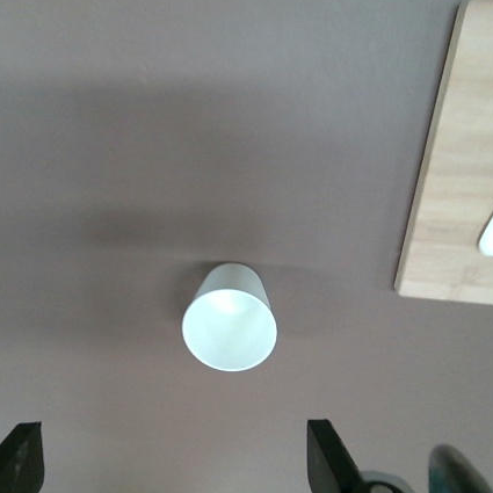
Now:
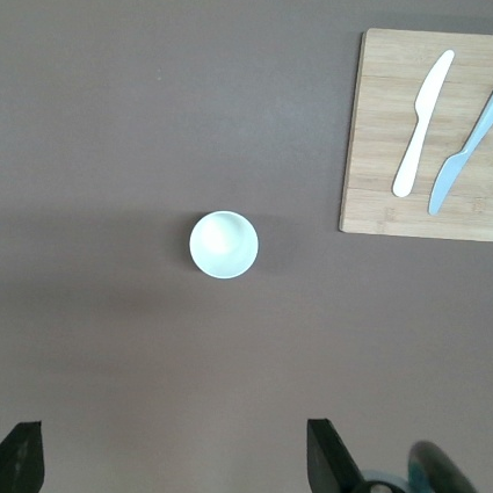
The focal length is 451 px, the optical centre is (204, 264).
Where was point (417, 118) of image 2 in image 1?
out of view
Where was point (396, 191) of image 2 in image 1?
[483, 247]
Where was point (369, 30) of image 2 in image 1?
[471, 3]
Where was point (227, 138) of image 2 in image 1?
[242, 165]
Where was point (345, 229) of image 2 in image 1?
[402, 292]
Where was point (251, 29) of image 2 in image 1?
[280, 2]
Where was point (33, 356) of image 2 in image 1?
[9, 412]
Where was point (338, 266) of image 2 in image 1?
[388, 334]
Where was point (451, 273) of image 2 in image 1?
out of view
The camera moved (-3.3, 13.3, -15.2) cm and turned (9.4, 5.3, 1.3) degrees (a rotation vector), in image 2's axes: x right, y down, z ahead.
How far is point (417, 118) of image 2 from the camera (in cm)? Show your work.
Same point in image 1: out of view, so can't triangulate
Estimated depth ≈ 53.3 cm
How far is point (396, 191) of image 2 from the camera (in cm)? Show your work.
Same point in image 1: (483, 247)
Lens distortion: small
With the camera's turn undone = (483, 247) rotated by (-9.4, -5.3, -1.3) degrees = (430, 315)
Disparity in y = 315 - 191 = 124 px
Pixels from centre = 315 - 264 = 51 px
Depth = (focal length × move down - pixels from centre × move ahead) / disparity = (451 × 13.3 - 51 × (-15.2)) / 124 = (5998.3 - (-775.2)) / 124 = 6773.5 / 124 = 54.6 cm
